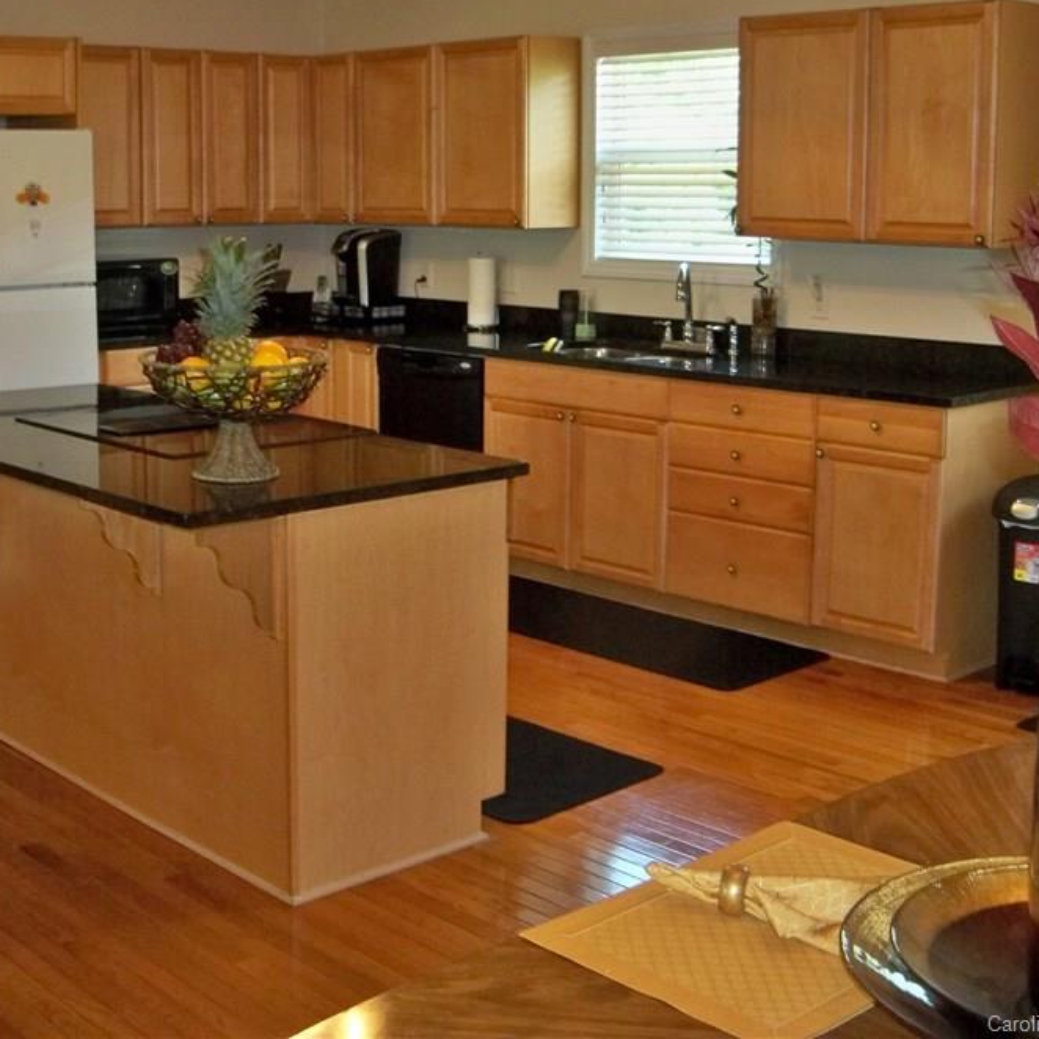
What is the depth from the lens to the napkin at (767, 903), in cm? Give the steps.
Edges: (647, 867), (868, 891)
Actual span across the line of sight ≈ 24.2 cm
Span in pixels = √((868 − 647)² + (891 − 867)²) = 222 px
Focal length ≈ 1620 px
Distance = focal length × actual span ÷ span in pixels = 1620 × 24.2 ÷ 222 = 176.6 cm
